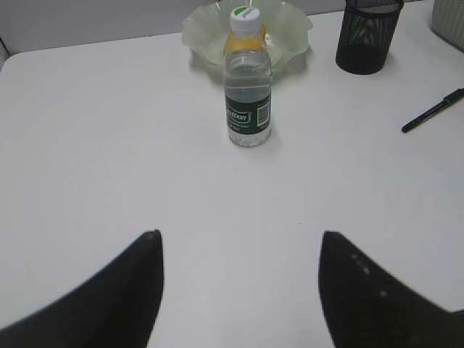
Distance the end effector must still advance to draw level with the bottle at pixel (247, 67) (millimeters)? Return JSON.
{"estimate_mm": 305}

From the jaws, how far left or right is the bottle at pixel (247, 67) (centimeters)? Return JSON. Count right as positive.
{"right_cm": 1.3}

